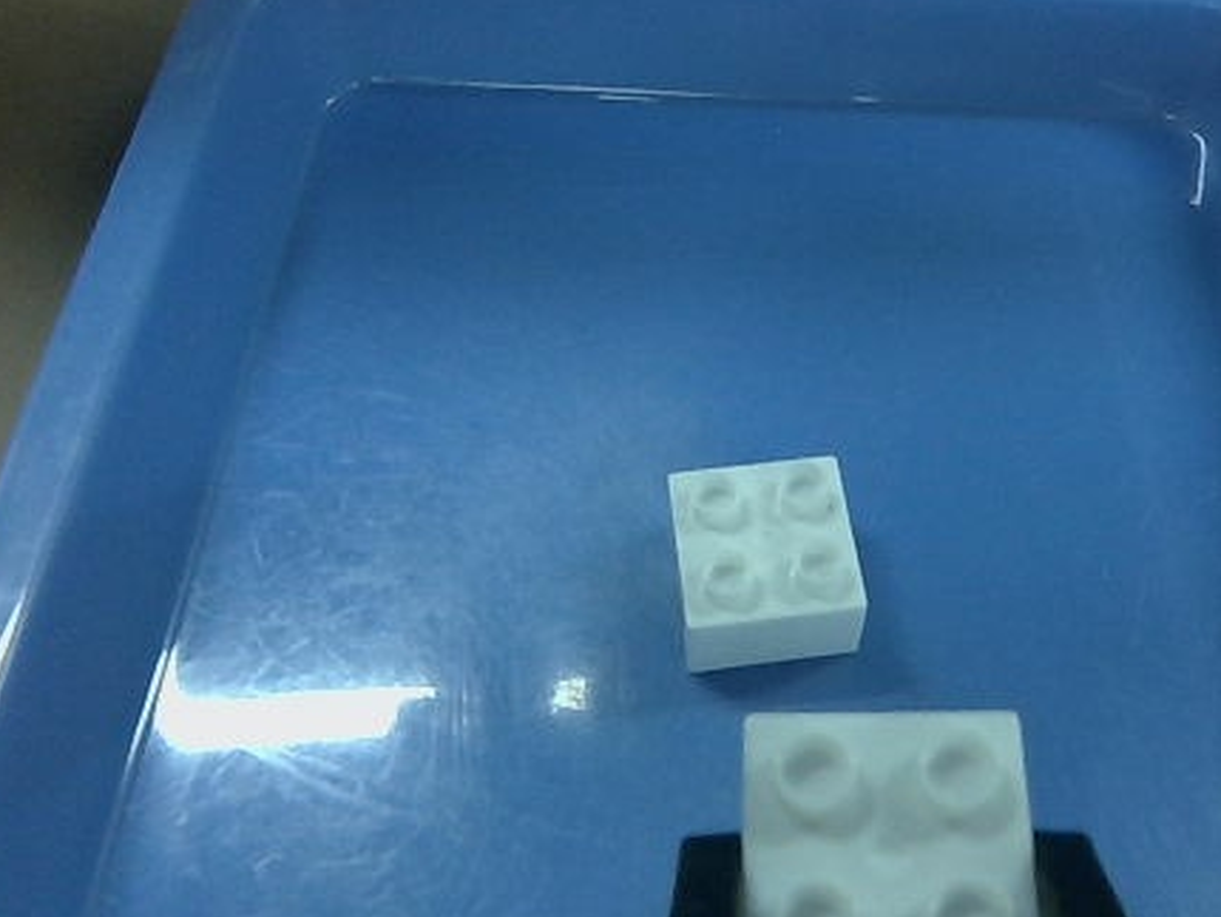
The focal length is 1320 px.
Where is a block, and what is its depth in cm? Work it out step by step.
Position in the image: (890, 907)
Edge pixels: (745, 867), (1032, 867)
Span in the image = 1032 − 745 = 287 px
Real span ≈ 3.1 cm
Distance = focal length × real span / span in the image = 1320 × 3.1 / 287 = 14.3 cm
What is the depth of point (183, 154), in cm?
26.9
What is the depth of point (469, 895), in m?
0.219
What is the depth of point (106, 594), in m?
0.230
